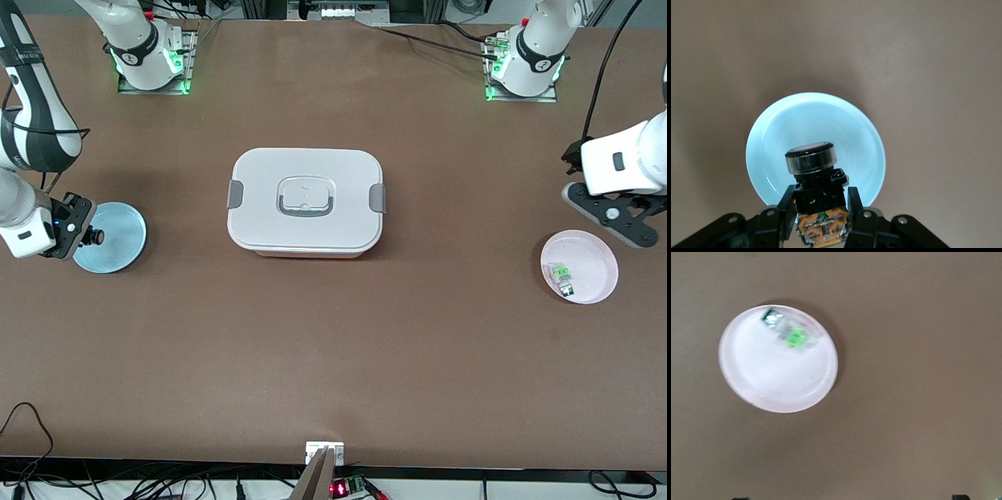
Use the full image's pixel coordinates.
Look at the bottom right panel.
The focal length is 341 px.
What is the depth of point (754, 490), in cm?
66.7
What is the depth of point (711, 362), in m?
0.56
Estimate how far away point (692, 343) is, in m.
0.54
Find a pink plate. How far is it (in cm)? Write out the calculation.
Location: (763, 385)
Endpoints: (723, 331), (832, 386)
Size in the image = sqrt((832 - 723)^2 + (386 - 331)^2) = 122 px
Real size ≈ 18.9 cm
Distance from the camera = focal length * real size / size in the image = 341 * 18.9 / 122 = 52.8 cm
